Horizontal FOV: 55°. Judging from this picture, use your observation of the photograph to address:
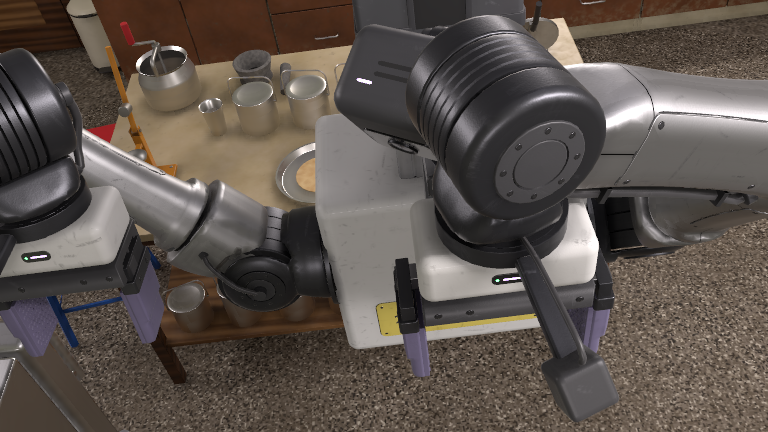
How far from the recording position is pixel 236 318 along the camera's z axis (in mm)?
2359

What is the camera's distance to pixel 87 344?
2.69 meters

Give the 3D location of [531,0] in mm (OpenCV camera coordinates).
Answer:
(711, -1039, 3523)

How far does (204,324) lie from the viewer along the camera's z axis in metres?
2.39

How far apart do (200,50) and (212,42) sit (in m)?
0.08

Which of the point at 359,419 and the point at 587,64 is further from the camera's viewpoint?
the point at 359,419

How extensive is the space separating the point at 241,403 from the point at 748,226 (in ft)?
6.42

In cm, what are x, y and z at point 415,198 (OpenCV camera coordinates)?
(3.4, -1.9, 79.0)

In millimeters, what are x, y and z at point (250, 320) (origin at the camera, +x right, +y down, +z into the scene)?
(-434, 340, 2376)

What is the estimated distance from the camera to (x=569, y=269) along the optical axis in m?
0.38

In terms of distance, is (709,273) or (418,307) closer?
(418,307)

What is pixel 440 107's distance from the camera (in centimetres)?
32.3

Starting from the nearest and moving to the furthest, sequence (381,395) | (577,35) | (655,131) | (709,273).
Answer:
(655,131)
(381,395)
(709,273)
(577,35)

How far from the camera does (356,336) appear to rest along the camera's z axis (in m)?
0.95

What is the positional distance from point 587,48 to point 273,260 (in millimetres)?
3150

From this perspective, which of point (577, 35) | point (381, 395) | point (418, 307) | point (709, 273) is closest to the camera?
point (418, 307)

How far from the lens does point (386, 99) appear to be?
49.5 centimetres

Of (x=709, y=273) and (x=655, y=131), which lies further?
(x=709, y=273)

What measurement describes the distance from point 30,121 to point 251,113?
1.75 meters

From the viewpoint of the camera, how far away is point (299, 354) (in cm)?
255.9

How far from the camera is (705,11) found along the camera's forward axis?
3.64 metres

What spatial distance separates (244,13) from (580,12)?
1.63 meters

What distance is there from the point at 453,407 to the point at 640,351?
0.65 metres
